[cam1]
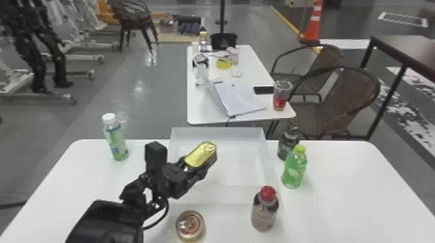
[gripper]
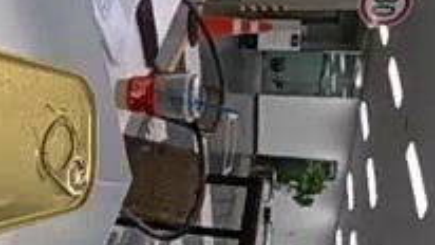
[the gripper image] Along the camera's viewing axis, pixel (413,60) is 7.10 m out.
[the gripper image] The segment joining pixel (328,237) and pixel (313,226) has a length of 0.39 m.
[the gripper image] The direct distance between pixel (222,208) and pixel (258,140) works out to 4.00 m.
